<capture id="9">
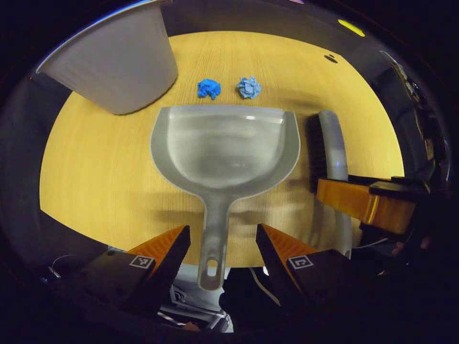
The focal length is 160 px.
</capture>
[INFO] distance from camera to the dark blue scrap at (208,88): 21.0 centimeters
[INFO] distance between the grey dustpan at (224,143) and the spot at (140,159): 13.4 centimeters
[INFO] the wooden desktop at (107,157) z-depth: 21.0 centimeters
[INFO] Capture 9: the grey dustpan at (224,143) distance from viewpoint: 21.0 centimeters
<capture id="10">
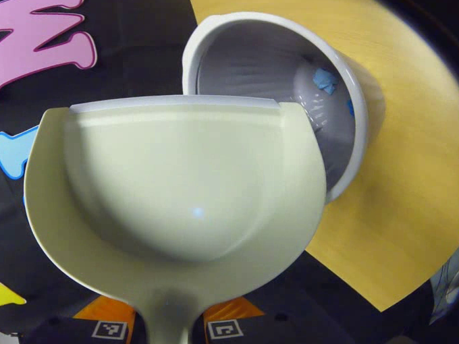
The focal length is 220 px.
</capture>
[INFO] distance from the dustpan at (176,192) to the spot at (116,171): 3.9 centimeters
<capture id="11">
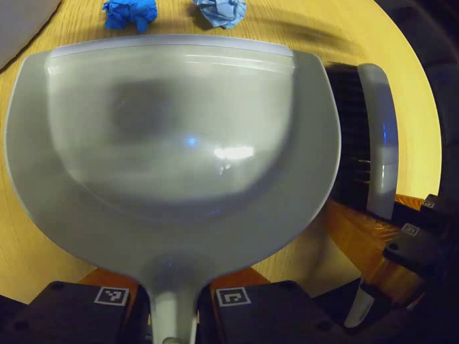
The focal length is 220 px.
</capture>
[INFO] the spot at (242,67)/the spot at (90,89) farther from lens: the spot at (242,67)
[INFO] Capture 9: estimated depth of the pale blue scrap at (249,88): 20.4 centimeters
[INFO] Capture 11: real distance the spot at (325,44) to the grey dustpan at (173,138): 18.2 centimeters
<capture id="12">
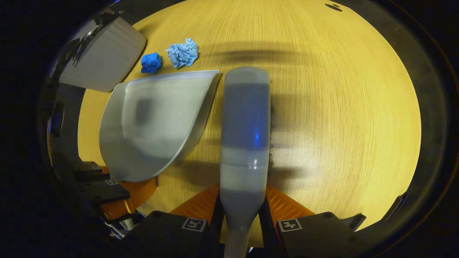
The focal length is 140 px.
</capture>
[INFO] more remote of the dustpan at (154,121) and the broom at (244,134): the dustpan
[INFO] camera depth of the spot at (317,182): 12.3 centimeters
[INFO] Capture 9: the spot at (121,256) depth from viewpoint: 6.6 centimeters
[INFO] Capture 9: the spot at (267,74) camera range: 23.4 centimeters
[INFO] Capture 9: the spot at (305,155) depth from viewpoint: 21.7 centimeters
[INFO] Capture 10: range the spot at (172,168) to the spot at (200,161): 1.7 centimeters
